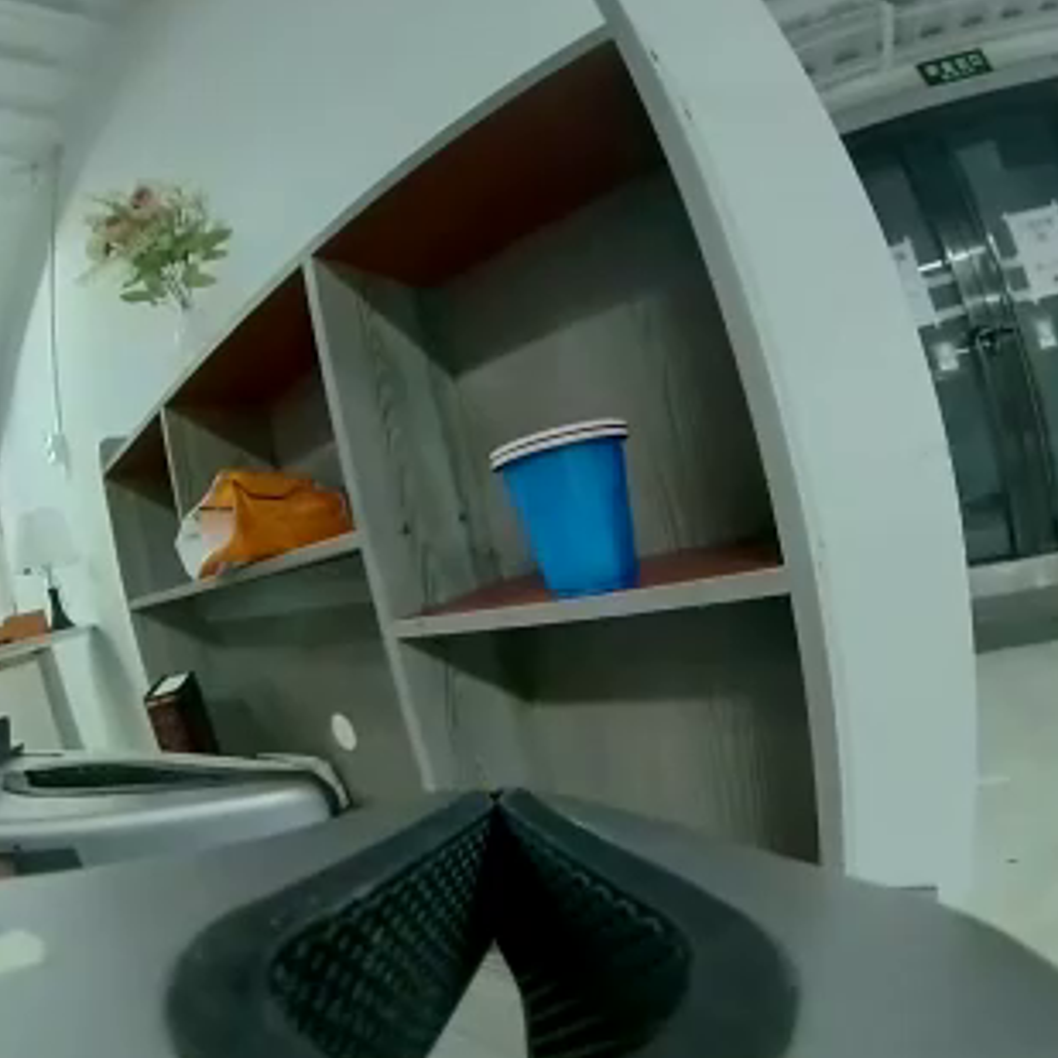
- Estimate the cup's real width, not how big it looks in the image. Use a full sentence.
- Side to side, the width of the cup is about 2.3 in.
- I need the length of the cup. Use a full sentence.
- Taking its longest dimension, the cup measures about 3.3 in.
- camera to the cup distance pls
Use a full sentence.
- From where the picture was taken, the cup is about 9.8 in away.
